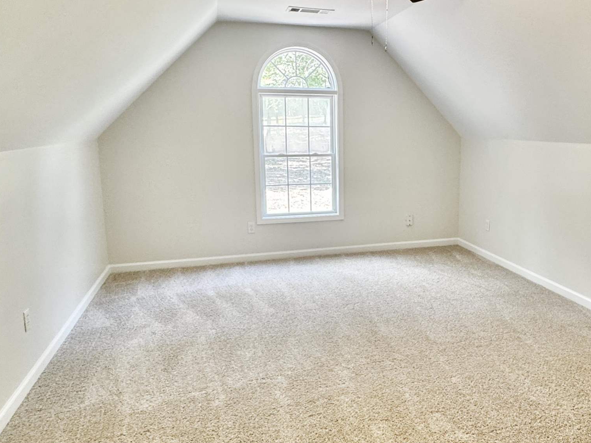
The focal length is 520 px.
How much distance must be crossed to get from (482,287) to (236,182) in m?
2.50

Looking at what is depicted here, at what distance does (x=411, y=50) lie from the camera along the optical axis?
14.7 ft

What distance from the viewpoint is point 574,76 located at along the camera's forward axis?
290 cm

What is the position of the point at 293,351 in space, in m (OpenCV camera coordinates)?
(0.02, 0.79, 3.22)

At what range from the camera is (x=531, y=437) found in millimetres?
2170

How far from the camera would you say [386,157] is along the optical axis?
209 inches

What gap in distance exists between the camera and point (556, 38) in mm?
2731

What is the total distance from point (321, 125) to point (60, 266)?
271 centimetres

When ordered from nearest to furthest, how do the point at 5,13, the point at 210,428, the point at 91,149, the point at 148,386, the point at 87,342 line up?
the point at 5,13 → the point at 210,428 → the point at 148,386 → the point at 87,342 → the point at 91,149

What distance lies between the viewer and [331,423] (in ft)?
7.98

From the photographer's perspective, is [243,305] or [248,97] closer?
[243,305]

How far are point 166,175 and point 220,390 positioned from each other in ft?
8.75

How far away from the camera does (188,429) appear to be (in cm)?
250

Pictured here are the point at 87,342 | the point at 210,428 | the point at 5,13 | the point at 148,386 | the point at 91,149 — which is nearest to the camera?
the point at 5,13

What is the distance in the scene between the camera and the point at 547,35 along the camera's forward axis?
2775 mm

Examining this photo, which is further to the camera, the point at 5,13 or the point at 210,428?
the point at 210,428

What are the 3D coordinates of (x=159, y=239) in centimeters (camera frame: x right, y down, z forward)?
(-121, 16, 513)

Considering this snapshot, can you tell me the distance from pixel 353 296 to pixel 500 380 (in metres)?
1.58

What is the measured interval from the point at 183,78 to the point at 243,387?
10.1ft

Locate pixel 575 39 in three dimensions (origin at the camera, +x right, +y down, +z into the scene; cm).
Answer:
(154, -100, 261)

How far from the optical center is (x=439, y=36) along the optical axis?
3819 mm

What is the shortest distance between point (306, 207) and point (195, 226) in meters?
1.10
